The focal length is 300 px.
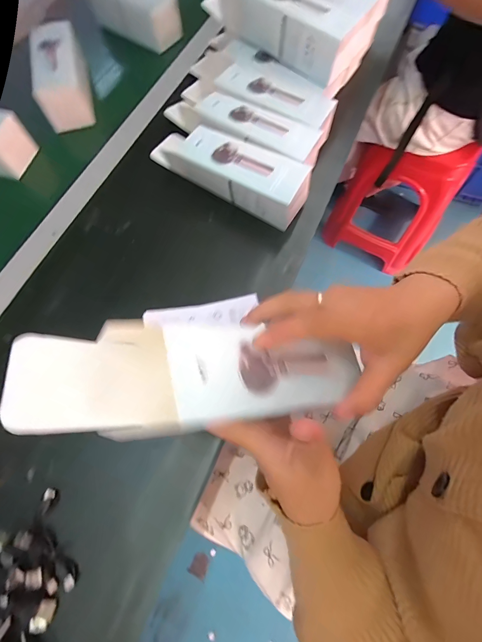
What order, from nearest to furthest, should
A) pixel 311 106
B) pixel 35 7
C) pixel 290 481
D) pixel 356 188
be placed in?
1. pixel 290 481
2. pixel 311 106
3. pixel 35 7
4. pixel 356 188

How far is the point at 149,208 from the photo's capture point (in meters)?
0.407

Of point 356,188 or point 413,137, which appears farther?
point 356,188

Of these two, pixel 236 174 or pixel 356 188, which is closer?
pixel 236 174

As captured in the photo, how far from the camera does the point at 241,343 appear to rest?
7.59 inches

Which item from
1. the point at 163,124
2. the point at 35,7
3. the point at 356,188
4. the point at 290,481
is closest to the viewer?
the point at 290,481

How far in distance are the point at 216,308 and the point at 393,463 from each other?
278 mm

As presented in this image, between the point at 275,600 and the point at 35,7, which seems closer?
the point at 275,600

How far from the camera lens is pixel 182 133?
0.451 m

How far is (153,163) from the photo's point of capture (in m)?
0.441

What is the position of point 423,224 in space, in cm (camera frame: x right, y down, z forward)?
(60.3, -31.9, 99.5)

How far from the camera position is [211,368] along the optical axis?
0.174 metres

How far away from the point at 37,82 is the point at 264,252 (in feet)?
1.333

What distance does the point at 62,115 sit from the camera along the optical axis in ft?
1.494

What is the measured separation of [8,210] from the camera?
0.599m

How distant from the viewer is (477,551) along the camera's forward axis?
205mm

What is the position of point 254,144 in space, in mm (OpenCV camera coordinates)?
(17, -220, 377)

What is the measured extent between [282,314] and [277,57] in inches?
16.49

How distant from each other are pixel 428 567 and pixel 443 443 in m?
0.096

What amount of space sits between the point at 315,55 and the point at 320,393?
43.7 cm

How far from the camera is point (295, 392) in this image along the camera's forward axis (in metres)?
0.197

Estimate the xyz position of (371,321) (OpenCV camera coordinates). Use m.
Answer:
(0.091, 0.001, 0.211)

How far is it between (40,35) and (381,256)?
1086 millimetres
